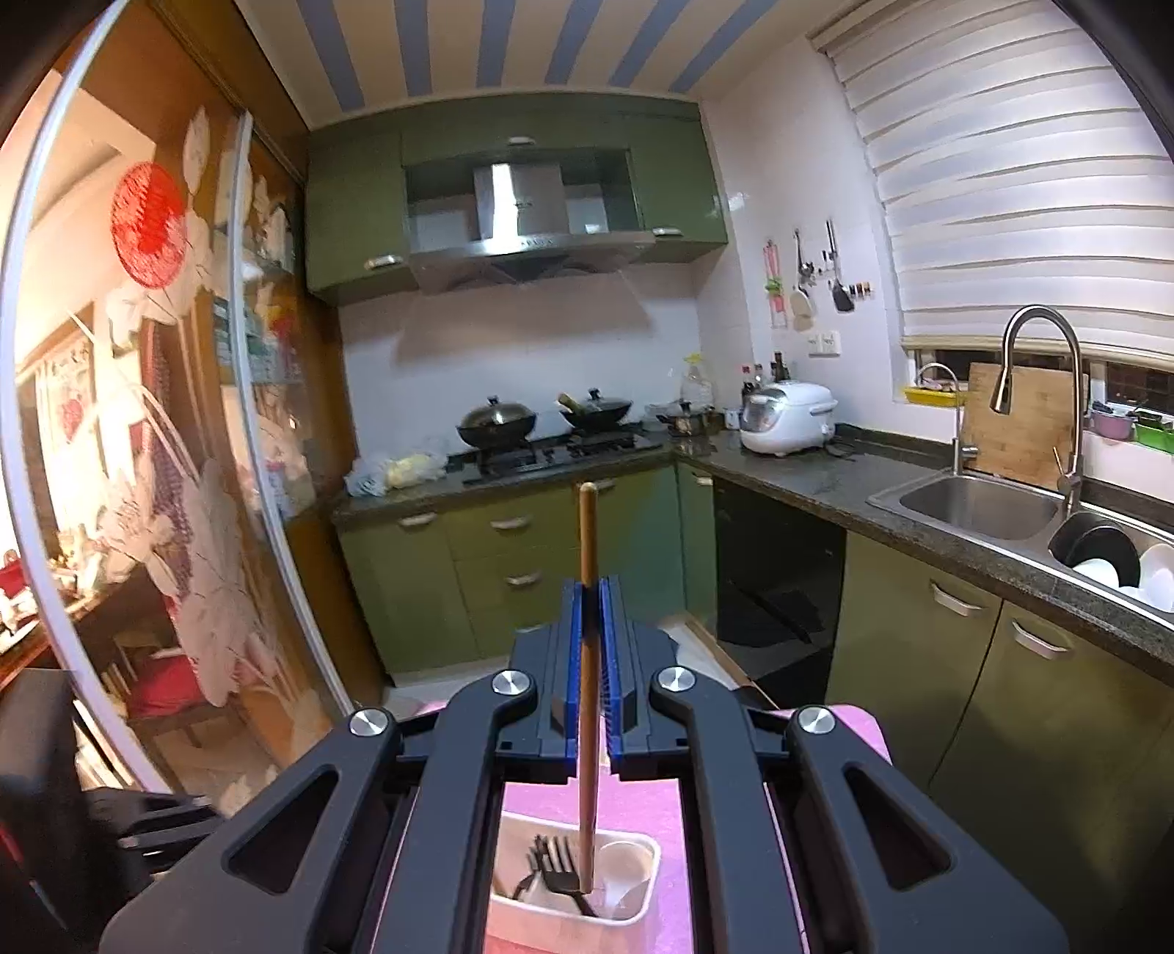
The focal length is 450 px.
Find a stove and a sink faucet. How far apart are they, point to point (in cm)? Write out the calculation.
Stove: pixel (552, 452), depth ≈ 173.6 cm
Sink faucet: pixel (963, 452), depth ≈ 85.9 cm
Offset across the image ≈ 110.3 cm
Depth offset = 173.6 − 85.9 = 87.7 cm
Straight-line distance = √(offset across the image² + depth offset²) = √(110.3² + 87.7²) = 140.9 cm
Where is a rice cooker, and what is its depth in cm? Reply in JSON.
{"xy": [784, 415], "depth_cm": 125.8}
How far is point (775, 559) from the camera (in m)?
1.130
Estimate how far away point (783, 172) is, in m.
1.334
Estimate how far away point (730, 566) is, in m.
1.393
